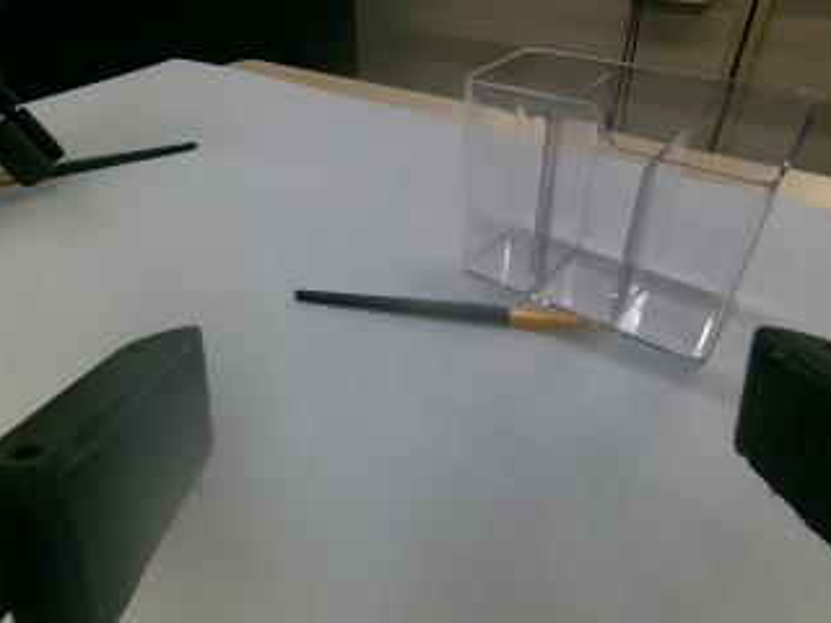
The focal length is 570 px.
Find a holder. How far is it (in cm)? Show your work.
Position in the image: (629, 157)
Endpoints: (467, 117), (760, 230)
Size in the image = √((760 - 467)² + (230 - 117)²) = 314 px
Real size ≈ 12.4 cm
Distance from the camera = focal length · real size / size in the image = 570 · 12.4 / 314 = 22.5 cm
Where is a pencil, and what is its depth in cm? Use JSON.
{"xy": [523, 317], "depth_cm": 26.3}
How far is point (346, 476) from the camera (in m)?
0.203
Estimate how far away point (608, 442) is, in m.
0.211
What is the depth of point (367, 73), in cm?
185.8
